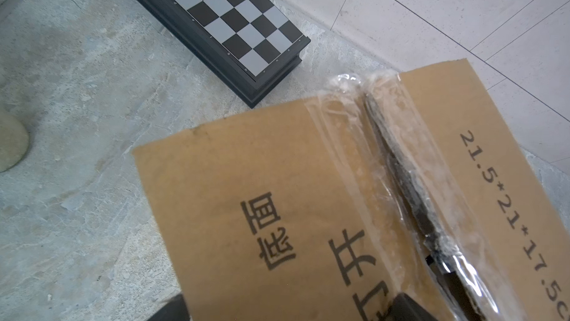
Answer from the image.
Query: To back off from the checkered board case at pixel 225,20, should the gripper slide right or left?
Result: right
Query: which direction in depth does the checkered board case at pixel 225,20 travel to get to the cardboard box at pixel 292,238: farther from the camera or closer to it?
Result: closer
Query: The gripper should steer clear of the checkered board case at pixel 225,20. Does that mean moving down or up in the image?
Result: down
Query: Looking from the cardboard box at pixel 292,238 in the image, is the checkered board case at pixel 225,20 up or down?
Result: up
